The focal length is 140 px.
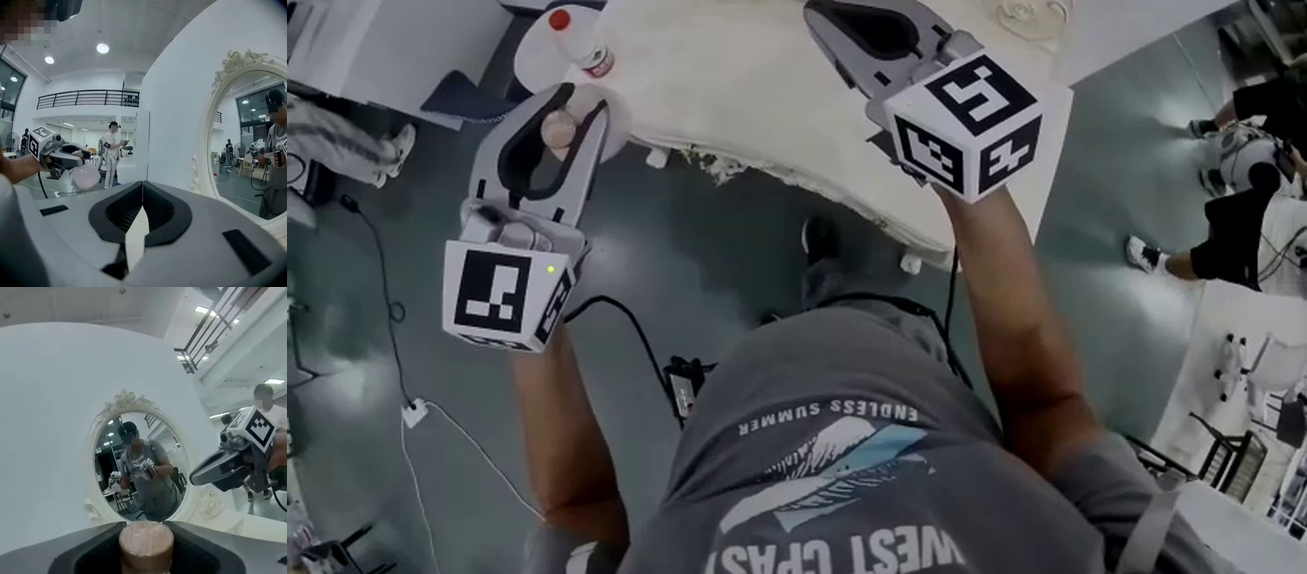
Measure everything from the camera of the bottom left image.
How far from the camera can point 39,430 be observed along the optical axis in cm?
52.7

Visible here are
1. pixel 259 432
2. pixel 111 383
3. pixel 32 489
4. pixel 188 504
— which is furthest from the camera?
pixel 111 383

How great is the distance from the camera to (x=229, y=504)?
62.8 cm

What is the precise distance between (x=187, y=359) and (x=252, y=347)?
165.0 centimetres

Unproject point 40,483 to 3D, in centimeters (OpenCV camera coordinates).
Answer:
(-43.2, 20.5, 46.0)

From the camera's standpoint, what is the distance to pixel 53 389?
1.982 feet

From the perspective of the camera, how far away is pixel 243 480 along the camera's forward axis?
226 mm

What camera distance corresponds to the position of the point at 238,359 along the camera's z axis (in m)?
2.03

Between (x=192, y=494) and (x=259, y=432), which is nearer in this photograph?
(x=259, y=432)

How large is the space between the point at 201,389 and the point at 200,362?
0.76 m

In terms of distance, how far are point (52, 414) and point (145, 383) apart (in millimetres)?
485

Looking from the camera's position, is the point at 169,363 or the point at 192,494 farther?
the point at 169,363

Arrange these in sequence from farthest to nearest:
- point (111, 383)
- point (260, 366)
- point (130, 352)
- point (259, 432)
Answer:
point (260, 366) → point (130, 352) → point (111, 383) → point (259, 432)

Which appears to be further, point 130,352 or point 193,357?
point 193,357

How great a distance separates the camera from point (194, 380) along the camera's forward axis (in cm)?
299.1

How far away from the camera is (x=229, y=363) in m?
2.22

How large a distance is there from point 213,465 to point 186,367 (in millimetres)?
3433

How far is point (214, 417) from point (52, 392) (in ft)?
16.35

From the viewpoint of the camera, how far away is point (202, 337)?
2.80m

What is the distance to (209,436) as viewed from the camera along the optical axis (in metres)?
0.74

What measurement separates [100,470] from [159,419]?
1.236 ft

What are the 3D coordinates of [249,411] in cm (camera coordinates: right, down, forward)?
(20.1, -4.3, 22.5)

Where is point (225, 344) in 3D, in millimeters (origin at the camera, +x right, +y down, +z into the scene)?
(1417, -1589, 2097)
